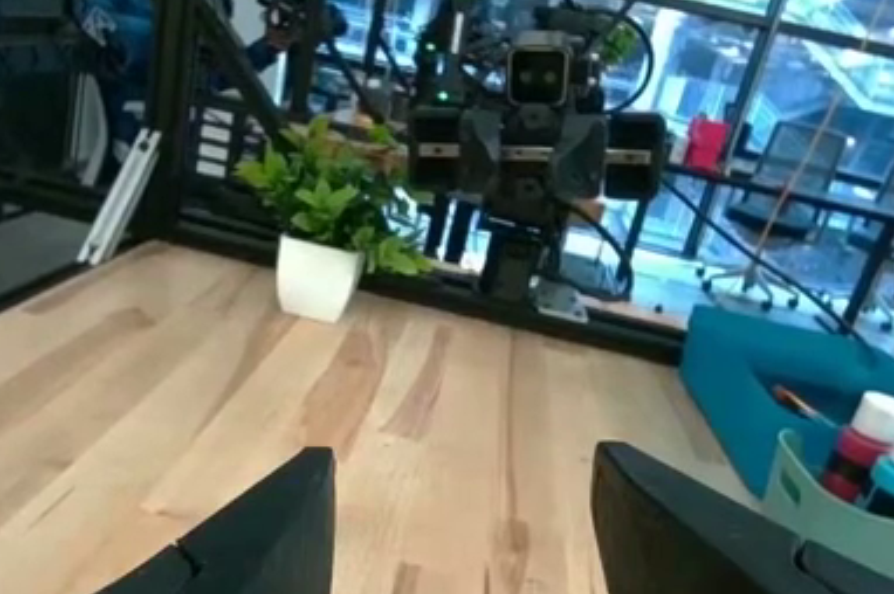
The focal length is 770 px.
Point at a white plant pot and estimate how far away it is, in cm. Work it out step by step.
Location: (321, 270)
Edges: (277, 273), (352, 290)
Apparent size = √((352 - 277)² + (290 - 273)²) = 77 px
True size ≈ 6.6 cm
Depth = focal length × true size / apparent size = 770 × 6.6 / 77 = 66.0 cm
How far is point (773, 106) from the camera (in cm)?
443.5
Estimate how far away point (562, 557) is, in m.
0.416
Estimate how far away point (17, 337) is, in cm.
51.5
